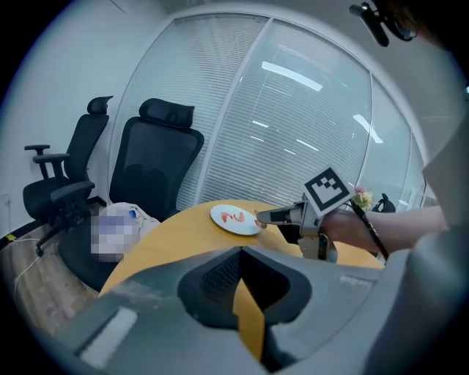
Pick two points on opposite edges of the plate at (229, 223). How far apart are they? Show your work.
Actual size ≈ 14.9 cm
Edge pixels: (210, 209), (259, 230)
Size in pixels = √((259 − 210)² + (230 − 209)²) = 53 px
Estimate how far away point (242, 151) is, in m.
0.65
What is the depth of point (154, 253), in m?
0.13
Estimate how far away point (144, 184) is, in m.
0.51
